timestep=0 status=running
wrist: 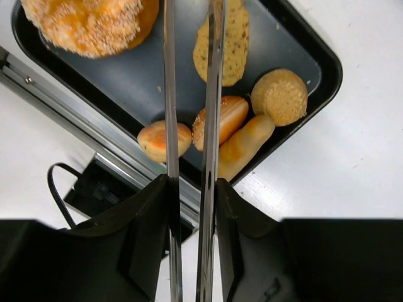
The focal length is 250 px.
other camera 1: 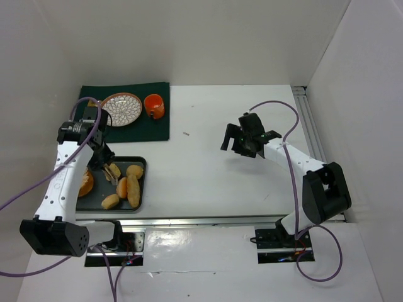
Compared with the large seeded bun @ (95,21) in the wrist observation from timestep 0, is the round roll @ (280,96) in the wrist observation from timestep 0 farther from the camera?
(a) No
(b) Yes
b
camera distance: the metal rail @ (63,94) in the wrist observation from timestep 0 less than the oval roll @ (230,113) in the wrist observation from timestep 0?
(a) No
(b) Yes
a
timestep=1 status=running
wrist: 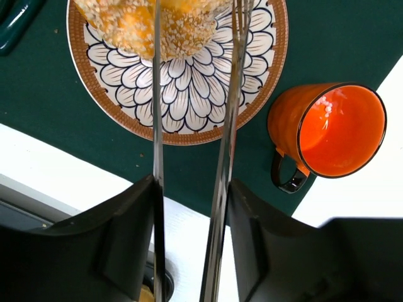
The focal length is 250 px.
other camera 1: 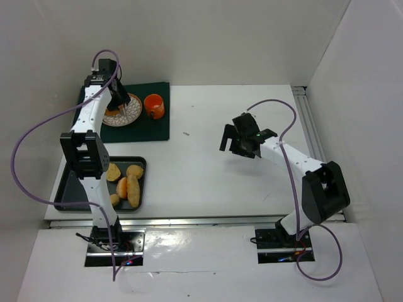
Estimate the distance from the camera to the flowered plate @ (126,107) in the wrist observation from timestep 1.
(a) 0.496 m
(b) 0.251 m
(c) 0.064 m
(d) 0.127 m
b
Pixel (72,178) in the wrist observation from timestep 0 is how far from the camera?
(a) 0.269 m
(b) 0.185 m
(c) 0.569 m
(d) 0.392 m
d
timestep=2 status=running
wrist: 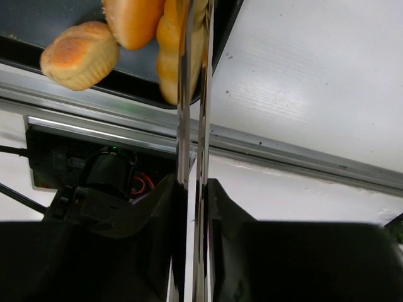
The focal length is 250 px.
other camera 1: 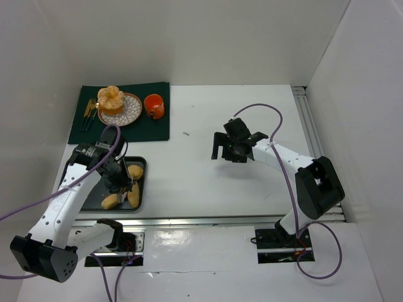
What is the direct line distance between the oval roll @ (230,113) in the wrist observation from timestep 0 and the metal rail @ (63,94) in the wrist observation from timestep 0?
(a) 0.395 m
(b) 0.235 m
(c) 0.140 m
b
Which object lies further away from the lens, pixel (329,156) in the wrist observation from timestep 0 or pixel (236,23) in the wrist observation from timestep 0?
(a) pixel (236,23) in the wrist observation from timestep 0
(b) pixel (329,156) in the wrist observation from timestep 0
b
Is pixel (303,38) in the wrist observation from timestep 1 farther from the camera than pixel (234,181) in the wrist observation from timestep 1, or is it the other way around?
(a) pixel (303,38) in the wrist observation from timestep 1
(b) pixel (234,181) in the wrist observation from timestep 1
a
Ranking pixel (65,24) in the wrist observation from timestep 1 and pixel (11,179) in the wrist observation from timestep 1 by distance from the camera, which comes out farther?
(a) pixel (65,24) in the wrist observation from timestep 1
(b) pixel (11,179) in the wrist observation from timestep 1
b
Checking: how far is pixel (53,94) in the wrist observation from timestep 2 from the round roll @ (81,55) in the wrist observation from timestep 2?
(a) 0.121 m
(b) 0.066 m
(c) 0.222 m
a
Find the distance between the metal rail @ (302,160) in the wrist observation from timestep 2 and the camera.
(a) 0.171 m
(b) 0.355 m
b
